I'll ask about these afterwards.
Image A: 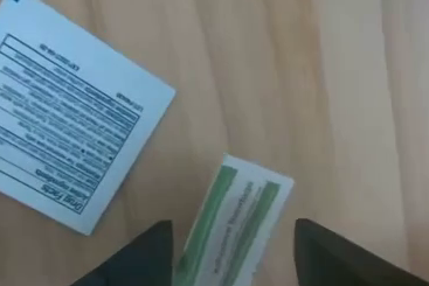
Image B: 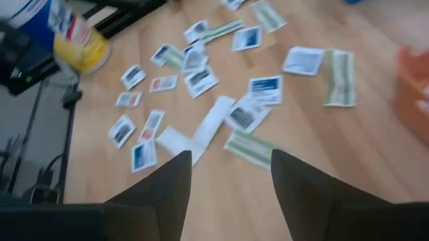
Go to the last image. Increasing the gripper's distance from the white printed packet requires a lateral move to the left.
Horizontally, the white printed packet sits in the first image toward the left.
